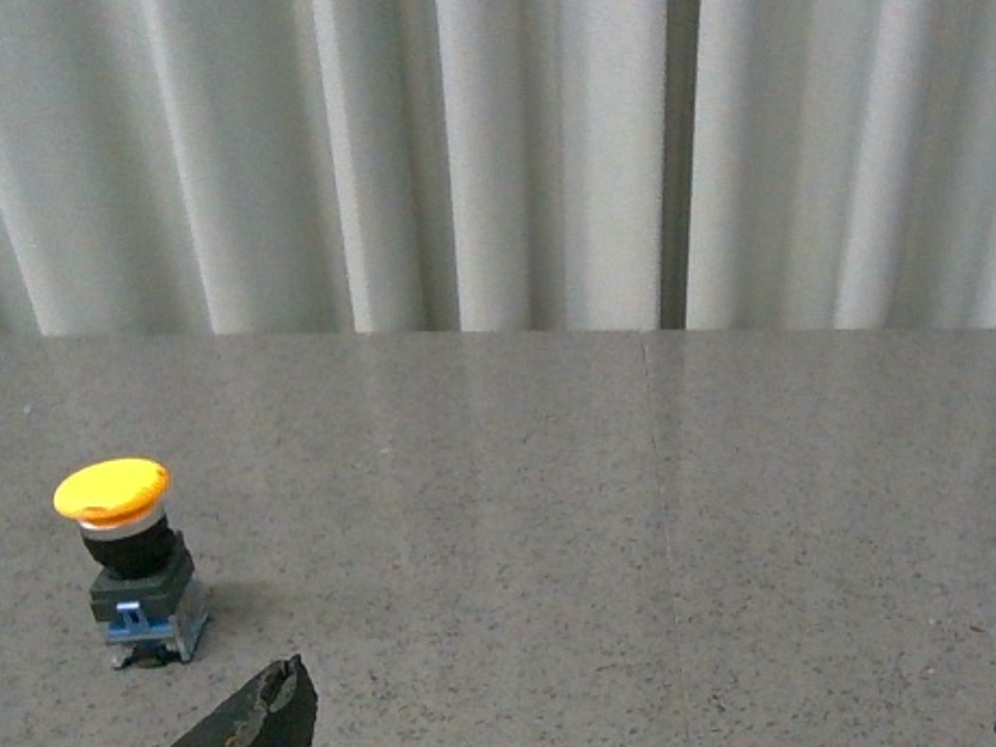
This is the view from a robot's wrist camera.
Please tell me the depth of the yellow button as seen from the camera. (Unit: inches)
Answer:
In this image, the depth of the yellow button is roughly 12.2 inches.
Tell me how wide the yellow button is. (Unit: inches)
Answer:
The real-world width of the yellow button is close to 1.5 inches.
